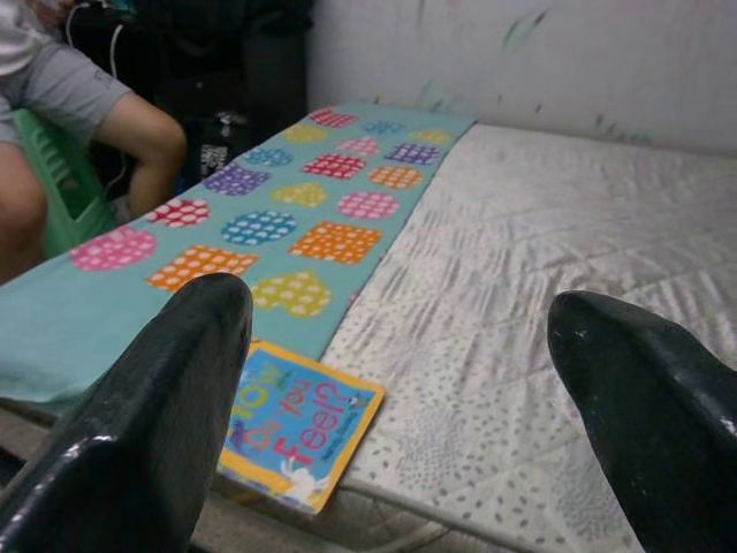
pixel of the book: column 296, row 421
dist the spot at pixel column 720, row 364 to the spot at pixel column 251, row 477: 43.5 cm
